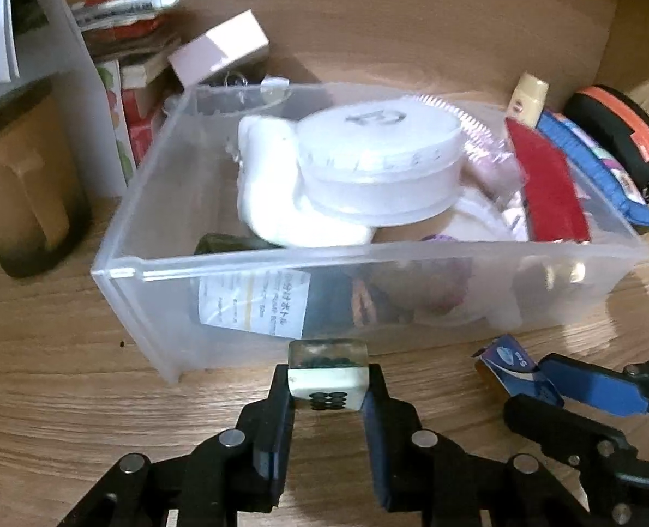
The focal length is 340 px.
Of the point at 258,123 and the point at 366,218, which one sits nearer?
the point at 366,218

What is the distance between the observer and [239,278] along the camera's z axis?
89mm

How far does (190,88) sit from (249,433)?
199mm

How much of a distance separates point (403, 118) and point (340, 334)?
0.088 meters

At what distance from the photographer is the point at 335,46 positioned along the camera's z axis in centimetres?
27.7

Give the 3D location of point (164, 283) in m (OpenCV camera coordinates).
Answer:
(-0.043, 0.005, 0.084)

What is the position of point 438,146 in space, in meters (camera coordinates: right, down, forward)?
(0.036, -0.039, 0.100)

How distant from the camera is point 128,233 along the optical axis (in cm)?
9.2

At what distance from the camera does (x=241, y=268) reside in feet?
0.285

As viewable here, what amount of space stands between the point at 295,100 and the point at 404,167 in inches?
5.30

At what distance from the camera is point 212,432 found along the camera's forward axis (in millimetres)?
122

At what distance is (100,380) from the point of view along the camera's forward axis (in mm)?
130

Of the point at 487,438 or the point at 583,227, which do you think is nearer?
the point at 487,438

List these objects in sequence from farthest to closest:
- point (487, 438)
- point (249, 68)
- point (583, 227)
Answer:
1. point (249, 68)
2. point (583, 227)
3. point (487, 438)

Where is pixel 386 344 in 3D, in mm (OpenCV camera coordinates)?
(28, 36, 145)

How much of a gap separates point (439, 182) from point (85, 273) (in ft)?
0.667

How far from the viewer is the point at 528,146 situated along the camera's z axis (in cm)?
14.9

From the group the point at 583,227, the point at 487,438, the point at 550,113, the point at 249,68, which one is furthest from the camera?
the point at 550,113

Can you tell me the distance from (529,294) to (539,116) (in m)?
0.285

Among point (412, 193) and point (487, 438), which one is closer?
point (412, 193)

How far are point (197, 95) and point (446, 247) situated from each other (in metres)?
0.179

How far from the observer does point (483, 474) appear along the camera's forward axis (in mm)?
63

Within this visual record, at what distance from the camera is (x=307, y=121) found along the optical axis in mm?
126
